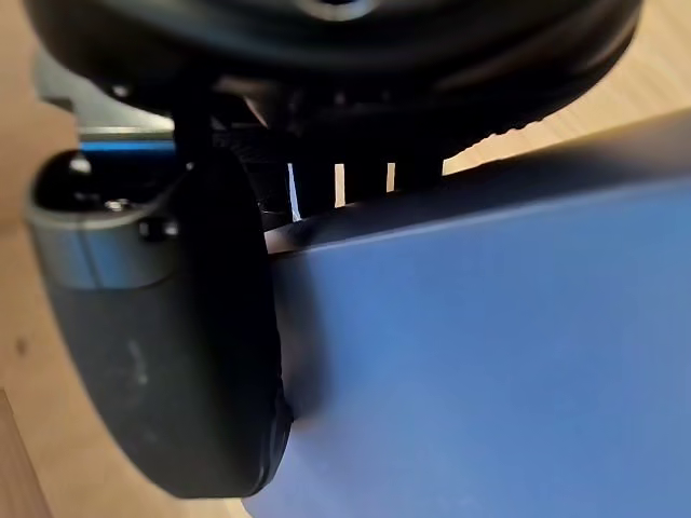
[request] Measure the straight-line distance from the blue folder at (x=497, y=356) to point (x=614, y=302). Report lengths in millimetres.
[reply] 18 mm
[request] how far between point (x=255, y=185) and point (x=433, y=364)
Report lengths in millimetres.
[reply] 78 mm
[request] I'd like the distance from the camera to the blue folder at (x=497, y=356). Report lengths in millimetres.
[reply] 52 mm
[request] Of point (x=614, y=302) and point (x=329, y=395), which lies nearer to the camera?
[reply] point (x=614, y=302)
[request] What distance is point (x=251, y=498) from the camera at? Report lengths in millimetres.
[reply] 118 mm
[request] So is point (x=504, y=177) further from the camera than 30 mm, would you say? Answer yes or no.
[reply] yes
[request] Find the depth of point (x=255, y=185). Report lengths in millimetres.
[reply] 105 mm
